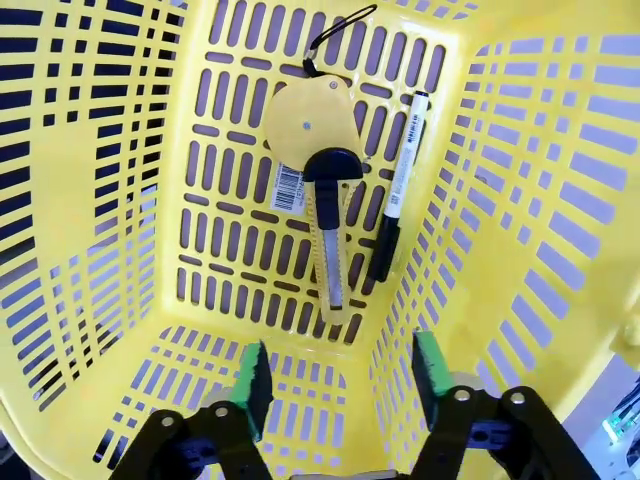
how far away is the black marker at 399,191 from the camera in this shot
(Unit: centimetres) Close to 24.2 centimetres.
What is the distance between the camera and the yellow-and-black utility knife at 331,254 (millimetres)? That's 249 millimetres.
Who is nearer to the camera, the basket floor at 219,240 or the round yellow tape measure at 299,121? I'd say the round yellow tape measure.
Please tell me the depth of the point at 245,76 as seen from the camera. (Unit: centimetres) I'd say 22.8 centimetres.
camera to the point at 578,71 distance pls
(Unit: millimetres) That's 104 millimetres.
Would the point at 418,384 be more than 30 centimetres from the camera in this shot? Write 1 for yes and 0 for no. 0
